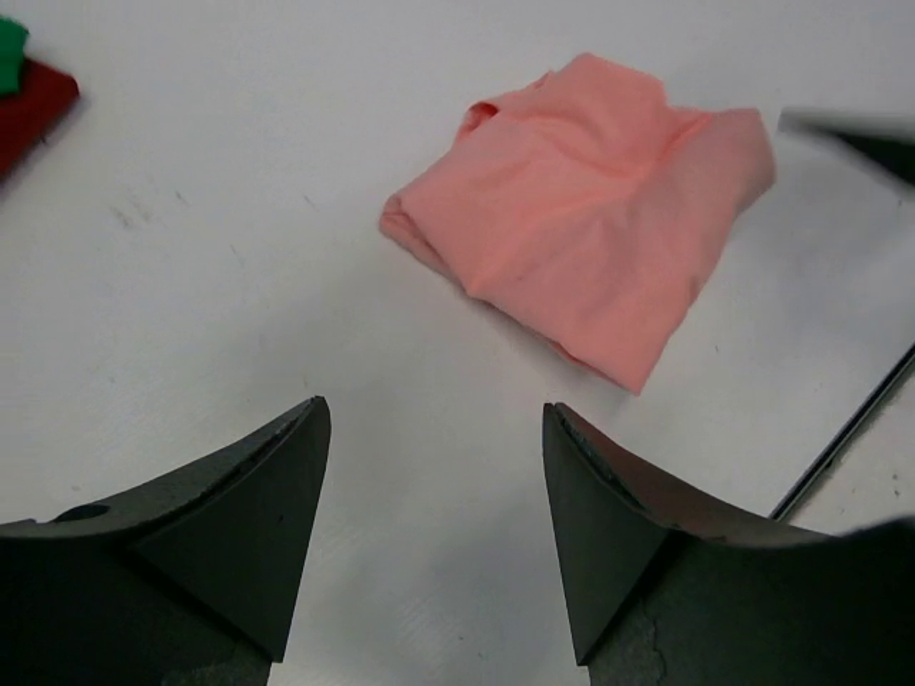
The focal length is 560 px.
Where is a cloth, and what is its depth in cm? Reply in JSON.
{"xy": [579, 206], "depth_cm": 41.5}
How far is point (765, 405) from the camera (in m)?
0.425
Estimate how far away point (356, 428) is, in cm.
35.8
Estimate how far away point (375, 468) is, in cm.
35.3
